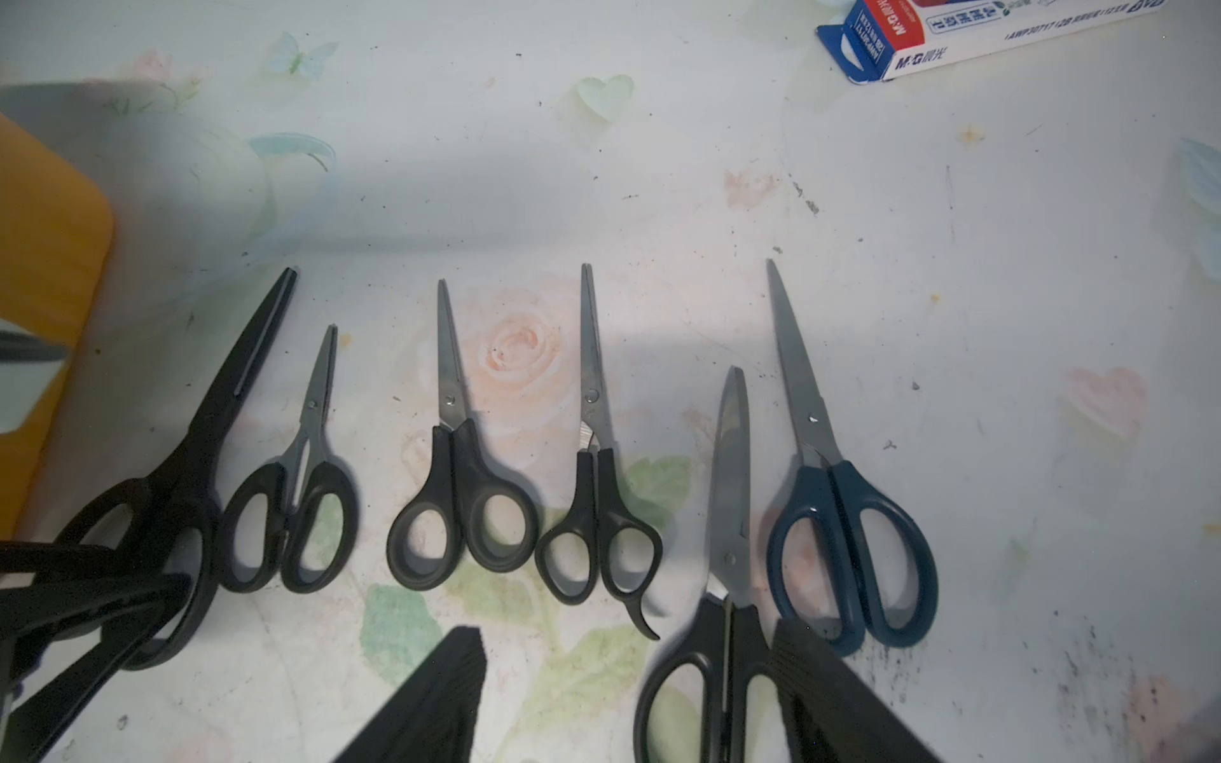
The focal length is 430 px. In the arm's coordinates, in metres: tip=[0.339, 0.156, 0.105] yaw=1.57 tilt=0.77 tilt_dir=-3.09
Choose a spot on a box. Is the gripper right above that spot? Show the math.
Box: at (896, 38)
Going straight down, the gripper lands at: (624, 591)
Gap right in the picture ~ 0.154 m
Gap up in the picture ~ 0.275 m
Picture right, in the arm's axes = (cos(yaw), sin(yaw)) = (cos(1.57), sin(1.57)) = (0.001, 1.000)
Picture up, in the arm's axes = (-sin(yaw), cos(yaw)) = (-1.000, 0.001)
Move = gap right * picture right + gap up * picture up = 0.154 * (0.001, 1.000) + 0.275 * (-1.000, 0.001) = (-0.275, 0.154) m
Goal = tip + move = (0.339, 0.156) + (-0.275, 0.154) = (0.064, 0.310) m
Length of the move = sqrt((-0.275)**2 + 0.154**2) = 0.315 m
Lined up (within 0.02 m)? 0.315 >= 0.02, so no
